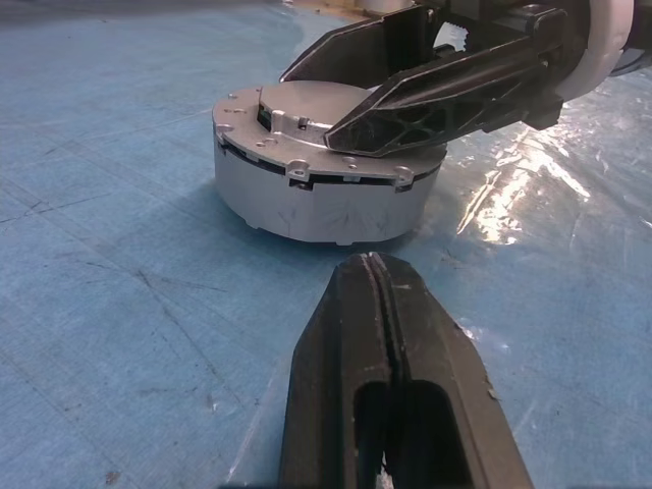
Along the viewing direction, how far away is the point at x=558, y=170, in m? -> Depth: 0.254 meters.
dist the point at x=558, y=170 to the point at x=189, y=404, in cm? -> Around 25.4 centimeters, point to point.
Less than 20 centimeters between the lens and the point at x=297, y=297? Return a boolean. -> true
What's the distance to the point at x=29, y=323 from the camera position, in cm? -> Close to 11.4 centimeters.
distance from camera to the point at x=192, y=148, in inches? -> 8.5 inches, roughly.
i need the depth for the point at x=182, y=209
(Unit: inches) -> The camera is 6.6 inches from the point at x=182, y=209.
